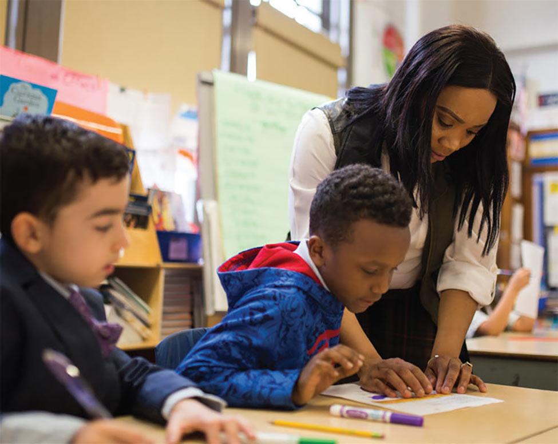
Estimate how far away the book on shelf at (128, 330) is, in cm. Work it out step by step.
Edges: (104, 306), (147, 334)
Real span across the line of sight: about 20.8 cm
Span in pixels = sqrt((147 - 104)^2 + (334 - 306)^2) = 51 px
Focal length: about 690 px
Distance = focal length * real span / span in pixels = 690 * 20.8 / 51 = 281.4 cm
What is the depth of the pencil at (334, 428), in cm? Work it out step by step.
Edges: (271, 422), (384, 436)
Real span across the line of sight: about 14.8 cm
Span in pixels = sqrt((384 - 271)^2 + (436 - 422)^2) = 114 px
Distance = focal length * real span / span in pixels = 690 * 14.8 / 114 = 89.6 cm
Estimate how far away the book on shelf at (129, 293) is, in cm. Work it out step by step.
Edges: (108, 280), (149, 313)
Real span across the line of sight: about 21.7 cm
Span in pixels = sqrt((149 - 108)^2 + (313 - 280)^2) = 53 px
Distance = focal length * real span / span in pixels = 690 * 21.7 / 53 = 282.5 cm
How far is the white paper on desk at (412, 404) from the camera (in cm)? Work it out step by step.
Edges: (330, 387), (499, 402)
Real span across the line of sight: about 29.5 cm
Span in pixels = sqrt((499 - 330)^2 + (402 - 387)^2) = 170 px
Distance = focal length * real span / span in pixels = 690 * 29.5 / 170 = 119.7 cm
